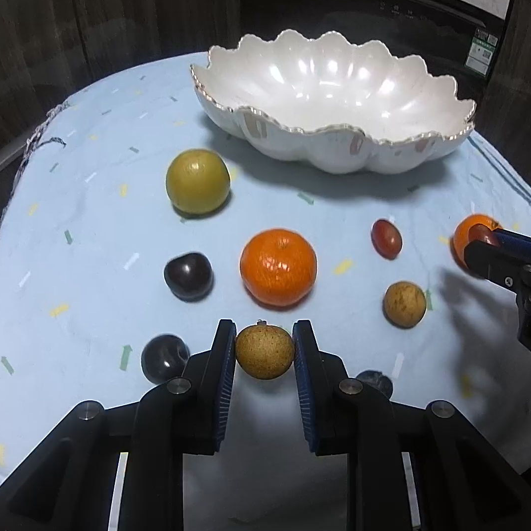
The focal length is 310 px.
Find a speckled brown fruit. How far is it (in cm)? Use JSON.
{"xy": [263, 347], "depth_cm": 10.6}
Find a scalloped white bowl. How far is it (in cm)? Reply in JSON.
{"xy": [332, 103], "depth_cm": 32.5}
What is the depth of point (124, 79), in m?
0.398
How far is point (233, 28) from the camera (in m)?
0.648
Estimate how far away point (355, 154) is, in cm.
19.6
